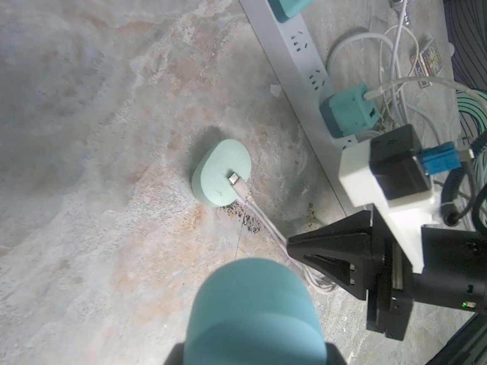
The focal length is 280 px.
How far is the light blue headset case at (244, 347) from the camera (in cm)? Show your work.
Real span: about 3.9 cm
Edge pixels: (185, 340), (327, 357)
Span in pixels = sqrt((327 - 185)^2 + (357 - 340)^2) = 143 px
Distance = focal length * real span / span in pixels = 280 * 3.9 / 143 = 7.6 cm
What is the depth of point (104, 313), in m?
0.20
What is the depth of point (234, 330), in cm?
7.1
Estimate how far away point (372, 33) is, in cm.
41.8
